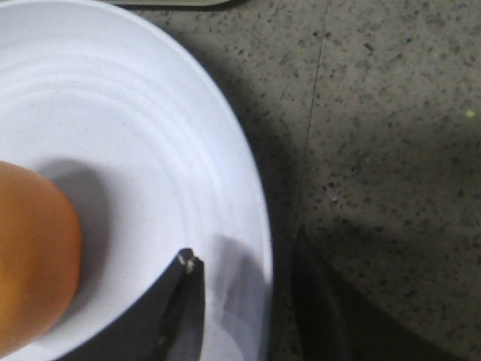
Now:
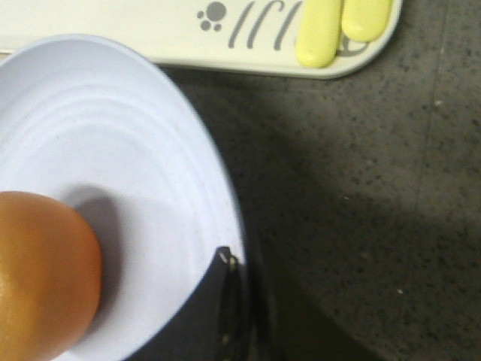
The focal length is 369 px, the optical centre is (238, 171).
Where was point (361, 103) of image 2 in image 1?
[250, 33]
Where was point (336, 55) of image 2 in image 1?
out of view
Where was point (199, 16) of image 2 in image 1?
out of view
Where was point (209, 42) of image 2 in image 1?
out of view
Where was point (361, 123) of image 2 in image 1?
[250, 55]
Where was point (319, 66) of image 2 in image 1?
out of view
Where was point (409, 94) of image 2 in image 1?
[299, 21]
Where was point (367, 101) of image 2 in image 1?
[255, 31]
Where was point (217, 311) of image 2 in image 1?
on the gripper
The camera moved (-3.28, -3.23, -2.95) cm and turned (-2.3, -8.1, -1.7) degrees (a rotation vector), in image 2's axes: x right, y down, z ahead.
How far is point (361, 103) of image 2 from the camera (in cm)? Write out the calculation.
In image 1: (250, 33)
Lens distortion: small
Without the rotation = (250, 33) rotated by (2.3, 8.1, 1.7) degrees = (308, 15)
Disparity in y = 15 - 103 = -88 px
Pixels from centre = 15 - 171 = -156 px
Depth = (focal length * move down - pixels from centre * move ahead) / disparity = (369 * (-3.23) - (-156) * (-2.95)) / (-88) = (-1191.87 - 460.2) / (-88) = -1652.07 / (-88) = 18.8 cm
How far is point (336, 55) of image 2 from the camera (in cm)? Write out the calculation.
In image 1: out of view, so can't triangulate
Estimated depth ~ 18.9 cm
